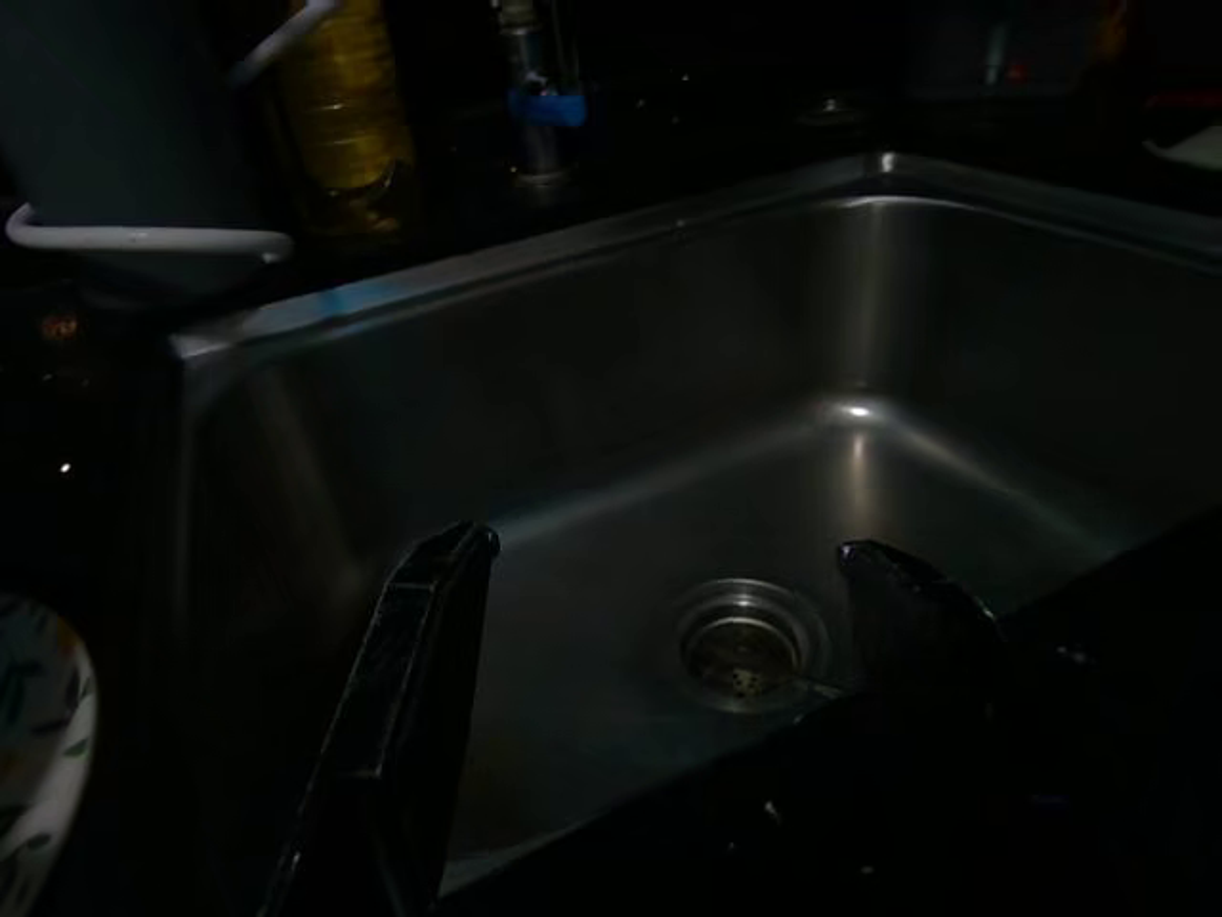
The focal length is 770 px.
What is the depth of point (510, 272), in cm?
48.9
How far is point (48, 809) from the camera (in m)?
0.15
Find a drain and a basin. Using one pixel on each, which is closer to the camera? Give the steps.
Drain: at (753, 639), depth ≈ 50.0 cm
Basin: at (944, 362), depth ≈ 56.3 cm
Compare the depths: 50.0 < 56.3
Answer: drain
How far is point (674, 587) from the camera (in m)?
0.53
